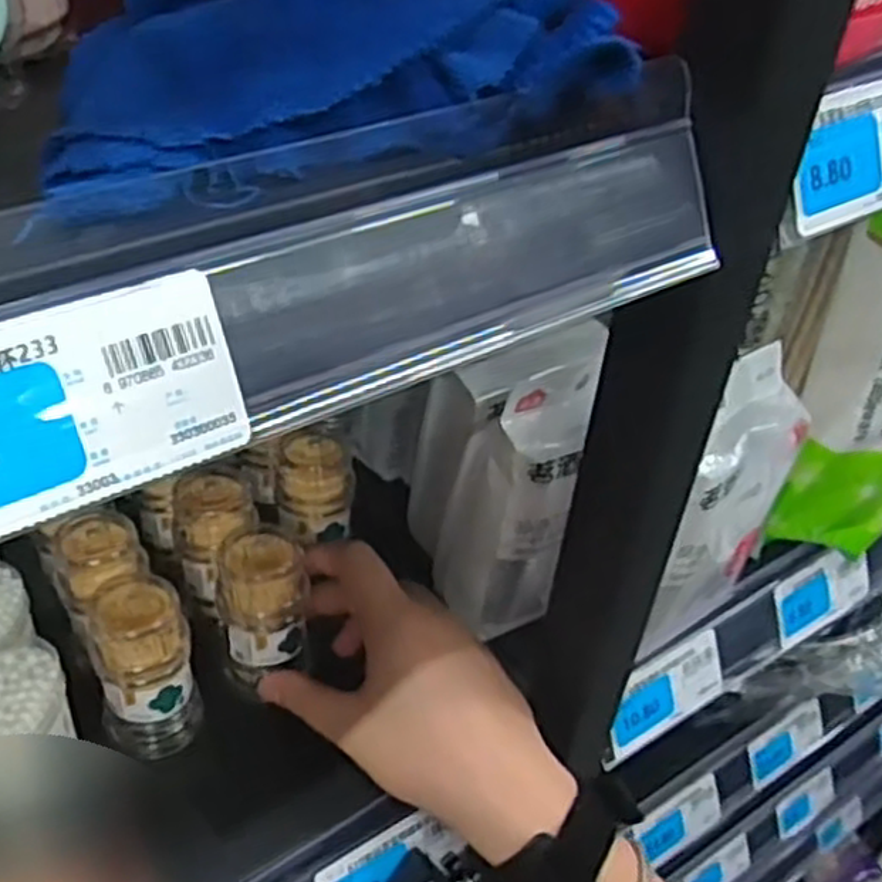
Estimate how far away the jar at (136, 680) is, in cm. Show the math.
Edge pixels: (125, 581), (165, 758)
Real size ≈ 8.1 cm
Size in pixels = sqrt((165 - 125)^2 + (758 - 581)^2) = 181 px
Focal length ≈ 930 px
Distance from the camera = focal length * real size / size in pixels = 930 * 8.1 / 181 = 41.6 cm
